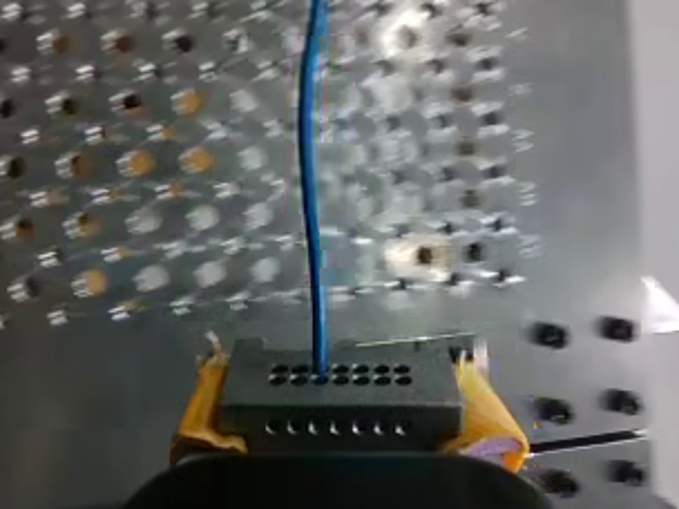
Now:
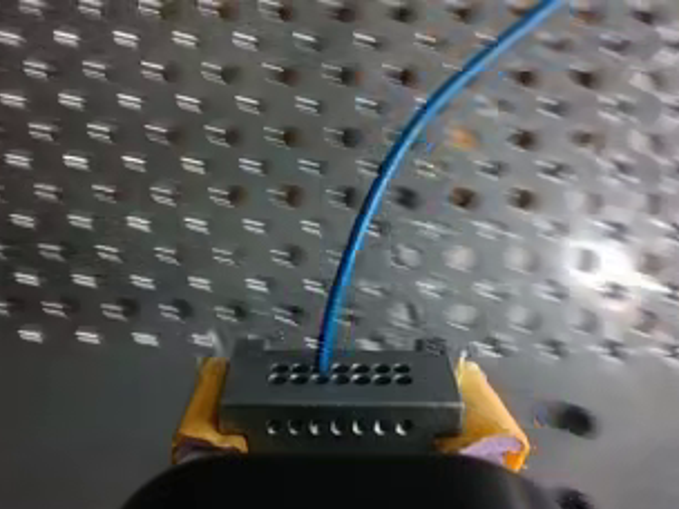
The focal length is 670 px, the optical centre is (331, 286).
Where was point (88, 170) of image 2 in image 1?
out of view
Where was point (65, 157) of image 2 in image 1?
out of view
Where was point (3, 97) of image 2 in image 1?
out of view
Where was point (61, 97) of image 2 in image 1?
out of view
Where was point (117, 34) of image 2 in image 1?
out of view
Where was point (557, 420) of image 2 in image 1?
out of view
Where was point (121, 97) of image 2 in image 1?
out of view
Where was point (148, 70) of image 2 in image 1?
out of view
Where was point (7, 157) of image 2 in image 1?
out of view
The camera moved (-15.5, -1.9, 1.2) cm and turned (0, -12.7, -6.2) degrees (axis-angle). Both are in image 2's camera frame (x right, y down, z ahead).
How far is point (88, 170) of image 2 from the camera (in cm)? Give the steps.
Same point in image 1: out of view, so can't triangulate
Depth by eye ≈ 23.1 cm
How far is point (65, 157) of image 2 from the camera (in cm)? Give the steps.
Same point in image 1: out of view, so can't triangulate
Depth by eye ≈ 23.0 cm
